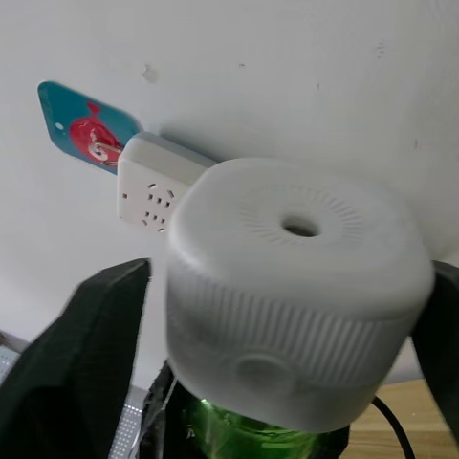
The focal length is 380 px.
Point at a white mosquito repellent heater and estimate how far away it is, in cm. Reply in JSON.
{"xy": [296, 288], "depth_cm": 6.8}
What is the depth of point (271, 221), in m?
0.084
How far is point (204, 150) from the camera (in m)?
0.263
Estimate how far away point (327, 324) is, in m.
0.068
